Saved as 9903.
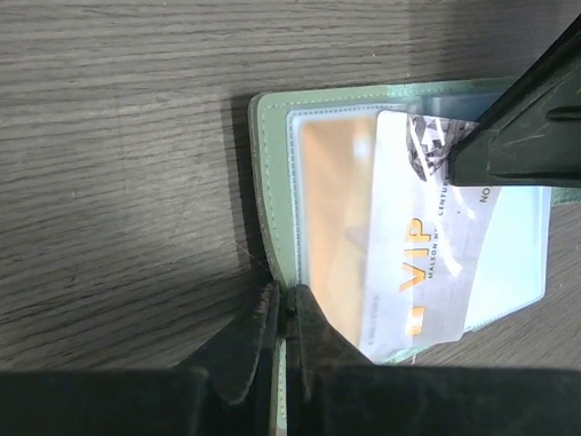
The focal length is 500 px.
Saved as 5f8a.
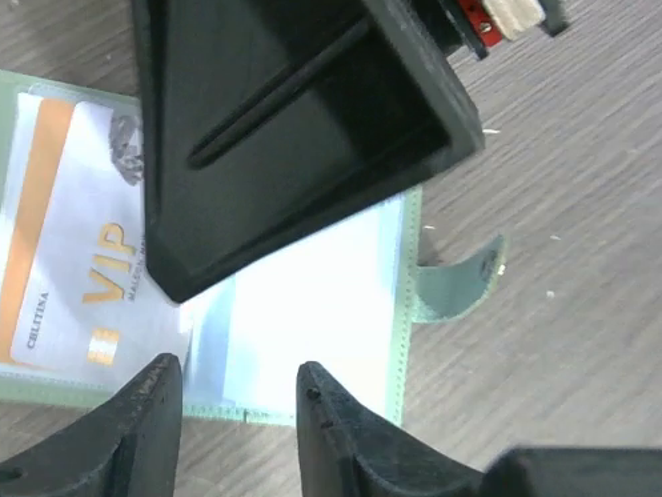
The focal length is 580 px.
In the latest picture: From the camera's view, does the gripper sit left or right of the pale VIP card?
right
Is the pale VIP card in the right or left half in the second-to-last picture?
right
